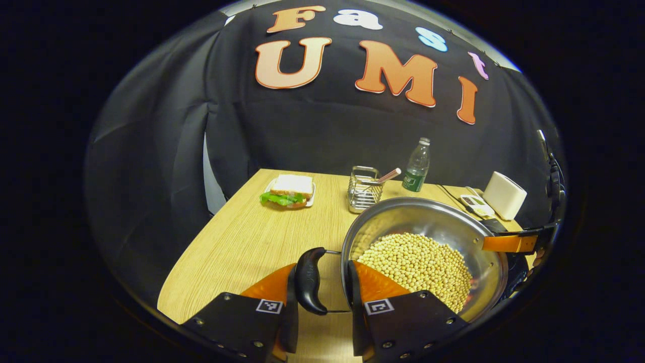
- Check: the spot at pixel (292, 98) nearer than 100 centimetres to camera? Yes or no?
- Yes
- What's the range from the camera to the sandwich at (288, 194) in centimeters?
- 38.2 centimetres
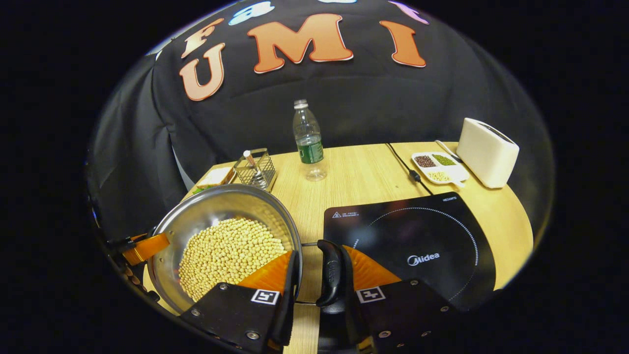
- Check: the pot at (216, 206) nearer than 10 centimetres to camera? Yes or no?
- No
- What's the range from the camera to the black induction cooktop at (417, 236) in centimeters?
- 17.5 centimetres
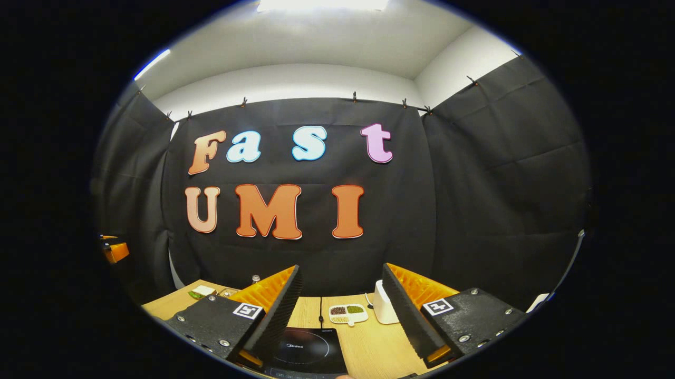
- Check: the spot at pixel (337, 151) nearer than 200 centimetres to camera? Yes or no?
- Yes
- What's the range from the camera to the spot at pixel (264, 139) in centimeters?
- 88.3 centimetres
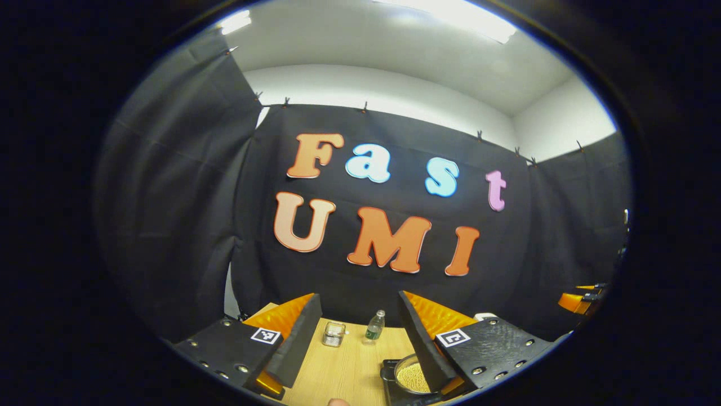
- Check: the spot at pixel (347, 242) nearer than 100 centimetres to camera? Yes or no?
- Yes
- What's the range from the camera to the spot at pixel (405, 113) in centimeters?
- 110.2 centimetres
